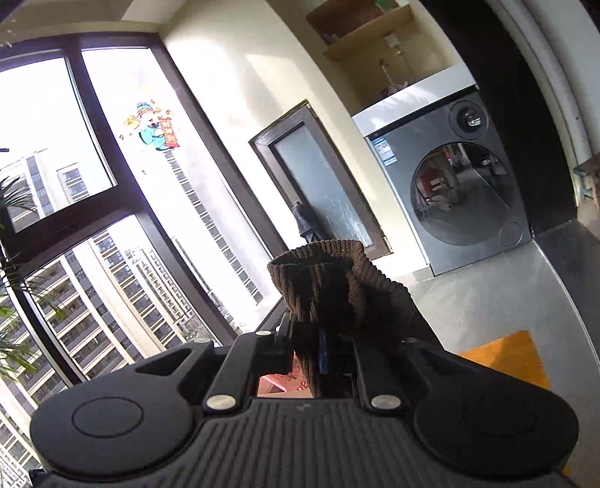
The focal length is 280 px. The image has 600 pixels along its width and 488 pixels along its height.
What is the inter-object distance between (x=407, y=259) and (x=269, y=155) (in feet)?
3.29

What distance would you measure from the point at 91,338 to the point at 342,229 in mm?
1413

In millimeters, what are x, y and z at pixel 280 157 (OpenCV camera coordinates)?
(-141, -578, 1577)

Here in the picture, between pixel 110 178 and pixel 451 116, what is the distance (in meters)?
1.56

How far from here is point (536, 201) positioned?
1.01 meters

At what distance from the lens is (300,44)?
1.18m

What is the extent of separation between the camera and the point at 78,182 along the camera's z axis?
2.853ft

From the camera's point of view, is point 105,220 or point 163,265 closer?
point 105,220

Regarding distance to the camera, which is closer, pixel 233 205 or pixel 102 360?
pixel 102 360

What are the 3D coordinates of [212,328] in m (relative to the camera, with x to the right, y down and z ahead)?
(-0.439, 0.351, 1.266)

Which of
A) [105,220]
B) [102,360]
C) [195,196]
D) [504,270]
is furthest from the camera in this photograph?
[195,196]

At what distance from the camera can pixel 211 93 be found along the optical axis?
149.3 centimetres

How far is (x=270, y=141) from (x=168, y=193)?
0.65 metres

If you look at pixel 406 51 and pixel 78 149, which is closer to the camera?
pixel 78 149

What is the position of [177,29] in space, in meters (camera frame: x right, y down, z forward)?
(-0.887, -1.573, 1.324)

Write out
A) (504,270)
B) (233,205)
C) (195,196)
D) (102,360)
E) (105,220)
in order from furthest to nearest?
(233,205) → (195,196) → (504,270) → (105,220) → (102,360)

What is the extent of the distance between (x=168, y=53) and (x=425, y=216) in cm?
200.0

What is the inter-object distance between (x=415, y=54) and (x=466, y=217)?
1.27 m

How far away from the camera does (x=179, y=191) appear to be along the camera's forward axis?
138.7 cm

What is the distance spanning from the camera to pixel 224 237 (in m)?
1.59

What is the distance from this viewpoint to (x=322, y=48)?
4.561 feet

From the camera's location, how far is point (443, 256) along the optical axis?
1.36 meters

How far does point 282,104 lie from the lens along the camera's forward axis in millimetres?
1386
